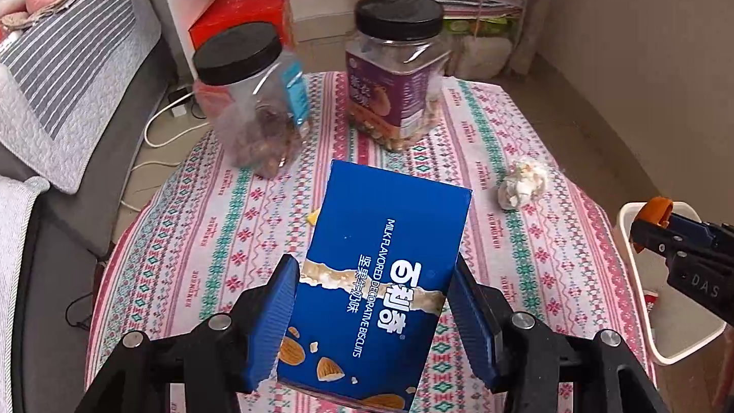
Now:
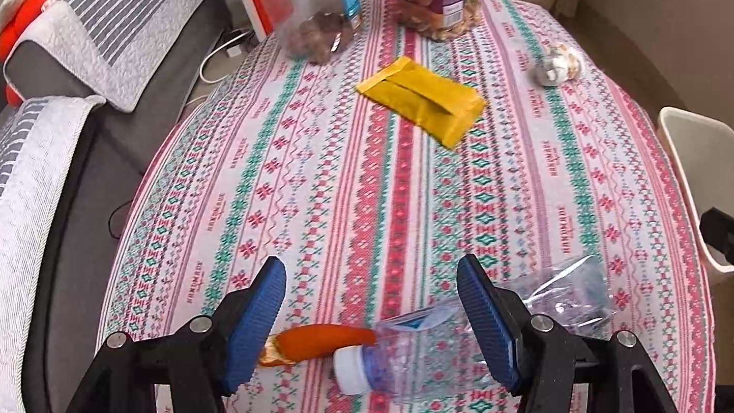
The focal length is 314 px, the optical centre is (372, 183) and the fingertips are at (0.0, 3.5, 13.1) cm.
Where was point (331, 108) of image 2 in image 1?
[282, 244]
